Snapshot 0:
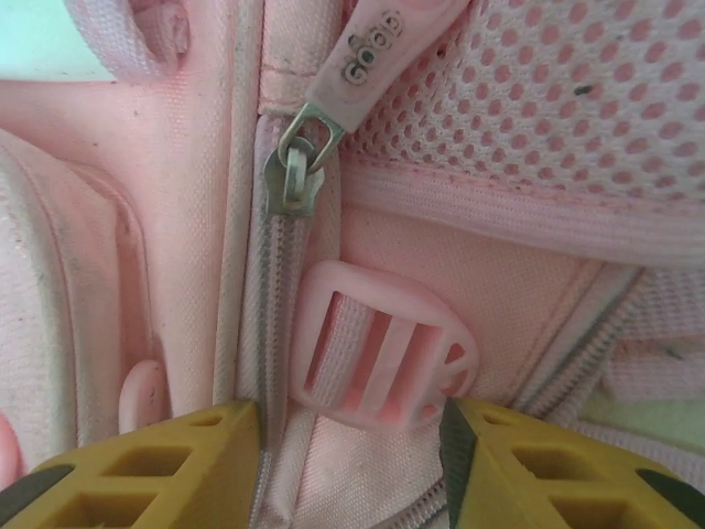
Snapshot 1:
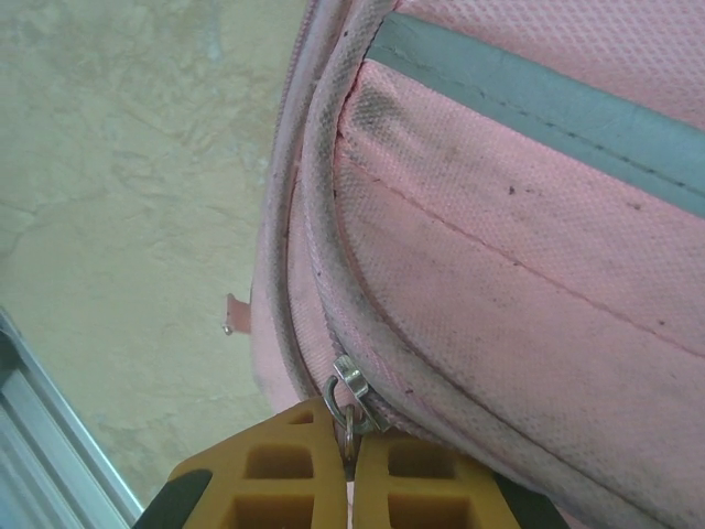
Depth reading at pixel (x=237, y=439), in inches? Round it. 3 inches
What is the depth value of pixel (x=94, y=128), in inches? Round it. 10 inches
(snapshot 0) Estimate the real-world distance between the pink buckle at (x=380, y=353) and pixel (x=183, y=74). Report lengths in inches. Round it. 3 inches
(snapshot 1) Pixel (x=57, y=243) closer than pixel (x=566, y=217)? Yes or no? no
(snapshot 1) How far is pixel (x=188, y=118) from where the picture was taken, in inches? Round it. 9 inches
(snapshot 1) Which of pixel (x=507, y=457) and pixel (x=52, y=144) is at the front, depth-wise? pixel (x=507, y=457)
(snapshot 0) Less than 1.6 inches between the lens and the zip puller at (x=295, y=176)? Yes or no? no
